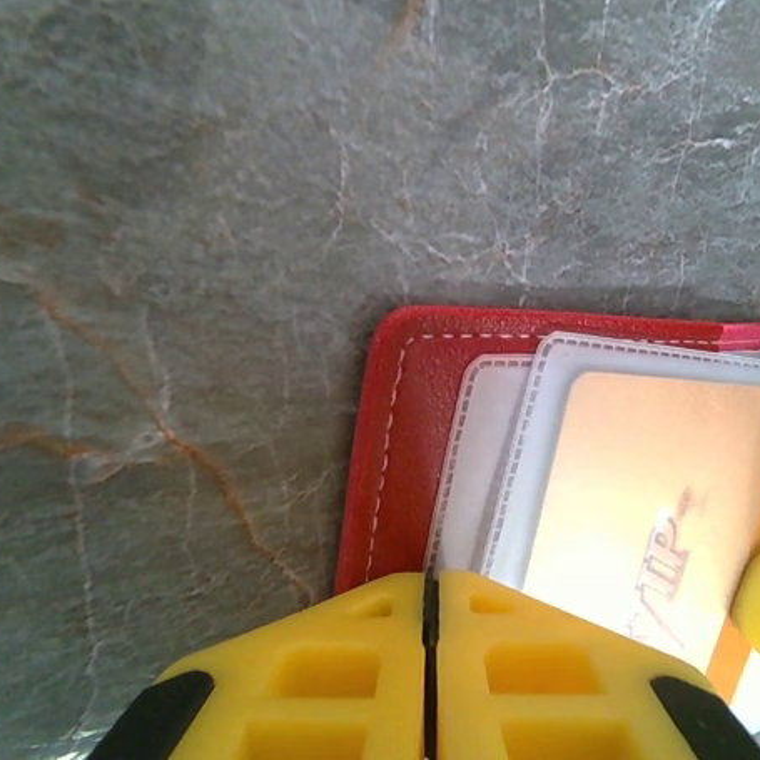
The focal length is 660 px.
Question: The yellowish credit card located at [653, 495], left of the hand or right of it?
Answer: right

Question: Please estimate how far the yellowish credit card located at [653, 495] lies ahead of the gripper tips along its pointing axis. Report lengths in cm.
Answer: approx. 1.6 cm

